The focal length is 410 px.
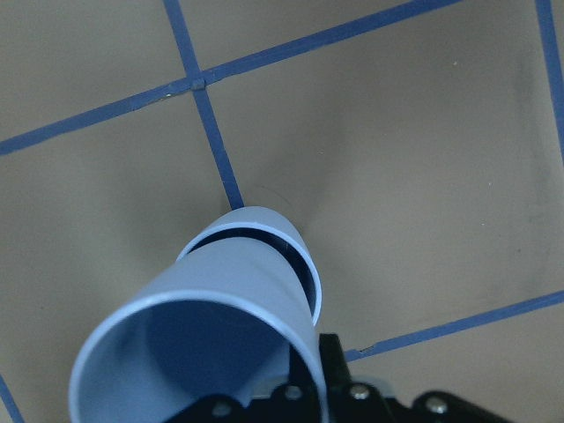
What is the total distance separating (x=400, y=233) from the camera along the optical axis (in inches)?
12.18

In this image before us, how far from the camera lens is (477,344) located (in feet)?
1.075

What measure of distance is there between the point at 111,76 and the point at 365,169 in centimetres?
19.2

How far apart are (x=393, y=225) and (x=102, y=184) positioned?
0.719 feet

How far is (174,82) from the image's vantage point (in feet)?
0.947

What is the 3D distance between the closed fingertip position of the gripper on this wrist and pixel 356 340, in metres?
0.180

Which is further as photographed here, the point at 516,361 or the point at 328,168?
the point at 516,361

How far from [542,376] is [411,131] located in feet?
0.756

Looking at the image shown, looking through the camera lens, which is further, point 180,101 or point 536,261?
point 536,261

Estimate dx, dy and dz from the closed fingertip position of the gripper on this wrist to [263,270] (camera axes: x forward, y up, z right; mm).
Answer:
(-6, 35, -20)

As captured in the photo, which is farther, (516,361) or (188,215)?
(516,361)

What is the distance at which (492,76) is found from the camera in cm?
28.5

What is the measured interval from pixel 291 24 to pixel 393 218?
15.6cm

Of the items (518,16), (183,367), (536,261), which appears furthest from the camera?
(536,261)

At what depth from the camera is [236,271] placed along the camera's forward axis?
5.63 inches

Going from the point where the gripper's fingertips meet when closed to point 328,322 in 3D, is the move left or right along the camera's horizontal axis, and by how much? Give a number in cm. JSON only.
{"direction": "right", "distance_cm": 2.3}

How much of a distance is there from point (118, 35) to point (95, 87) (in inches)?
1.56

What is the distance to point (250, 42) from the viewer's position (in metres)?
0.282

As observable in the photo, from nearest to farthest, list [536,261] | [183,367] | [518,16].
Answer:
[183,367] < [518,16] < [536,261]

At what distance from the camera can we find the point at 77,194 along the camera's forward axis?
0.307 metres

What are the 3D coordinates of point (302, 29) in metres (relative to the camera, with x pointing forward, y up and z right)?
(0.280, 0.124, 0.013)

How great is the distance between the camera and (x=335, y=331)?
12.87 inches

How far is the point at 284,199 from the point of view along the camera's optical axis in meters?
0.305

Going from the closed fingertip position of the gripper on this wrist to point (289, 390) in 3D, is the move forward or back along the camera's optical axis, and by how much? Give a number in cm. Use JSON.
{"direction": "back", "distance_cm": 4.7}

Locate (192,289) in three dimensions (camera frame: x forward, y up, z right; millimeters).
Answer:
(122, -23, -27)

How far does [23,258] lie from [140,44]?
0.187 metres

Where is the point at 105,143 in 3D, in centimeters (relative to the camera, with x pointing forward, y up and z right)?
(29.8, 5.0, -13.0)
